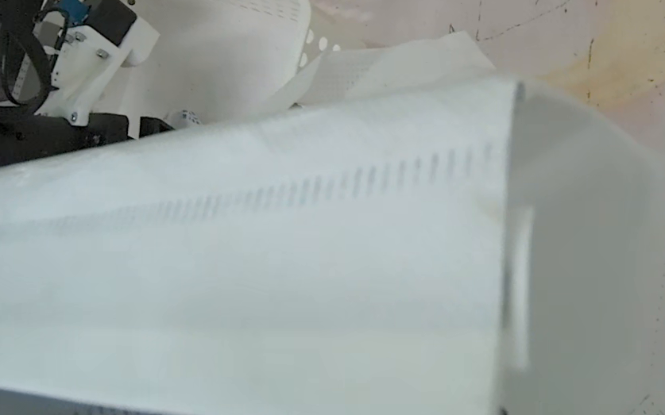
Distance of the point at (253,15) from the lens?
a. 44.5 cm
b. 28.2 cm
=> a
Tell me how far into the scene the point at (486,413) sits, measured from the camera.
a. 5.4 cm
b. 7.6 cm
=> b
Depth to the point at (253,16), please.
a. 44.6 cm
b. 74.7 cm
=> a
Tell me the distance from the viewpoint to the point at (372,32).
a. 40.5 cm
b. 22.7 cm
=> a
